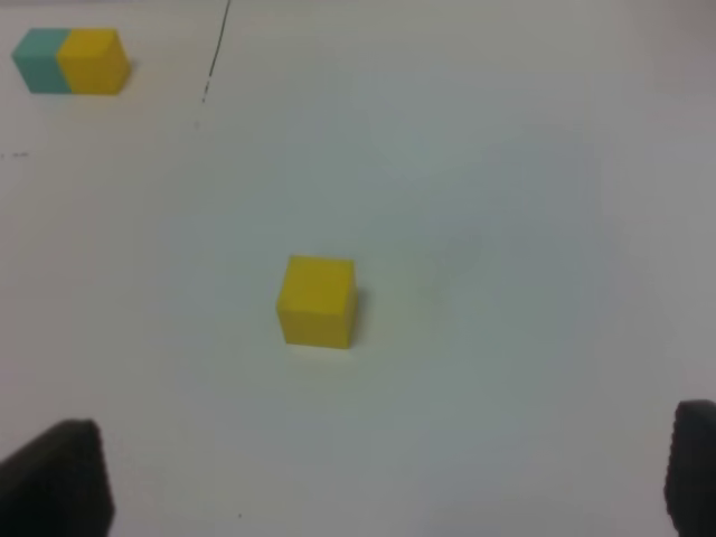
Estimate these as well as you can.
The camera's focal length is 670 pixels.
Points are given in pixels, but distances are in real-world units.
The Euclidean distance from the spot at (38, 476) to the spot at (88, 131) measures 48 centimeters.
Seen from the camera, the spot at (459, 364) lies at a depth of 37 centimeters.
From the viewpoint of this photo, the spot at (445, 118) is 50 centimeters away.
